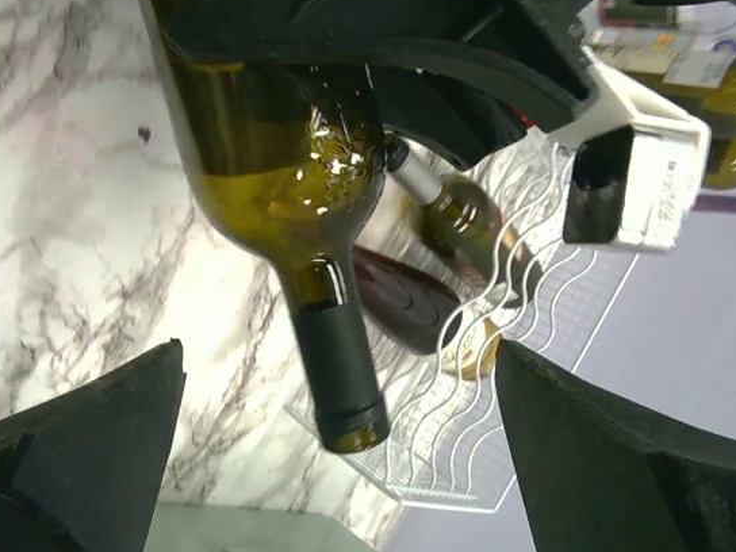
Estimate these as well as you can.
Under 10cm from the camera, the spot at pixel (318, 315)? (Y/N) N
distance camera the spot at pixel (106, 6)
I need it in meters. The camera is 0.283m from the spot at pixel (106, 6).
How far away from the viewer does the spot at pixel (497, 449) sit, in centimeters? I'd estimate 68.8cm.
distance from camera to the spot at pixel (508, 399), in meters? It's about 0.137m away.
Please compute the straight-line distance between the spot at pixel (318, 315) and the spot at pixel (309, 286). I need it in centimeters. Roughly 1.1cm.
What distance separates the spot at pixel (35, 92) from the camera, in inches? 10.8in or so.
